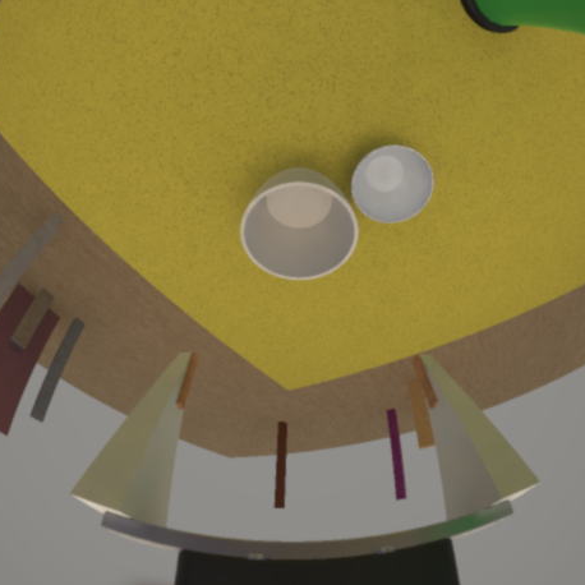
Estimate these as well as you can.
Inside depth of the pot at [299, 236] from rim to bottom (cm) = 9.3 centimetres
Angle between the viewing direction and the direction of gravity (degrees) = 45°
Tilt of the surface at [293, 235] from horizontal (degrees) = 74°
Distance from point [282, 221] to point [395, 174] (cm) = 17.7 centimetres
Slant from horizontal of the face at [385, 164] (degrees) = 0°
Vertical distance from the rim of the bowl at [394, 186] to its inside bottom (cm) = 4.3 centimetres
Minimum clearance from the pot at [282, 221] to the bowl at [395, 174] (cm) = 1.1 centimetres
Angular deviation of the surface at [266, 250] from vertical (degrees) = 8°
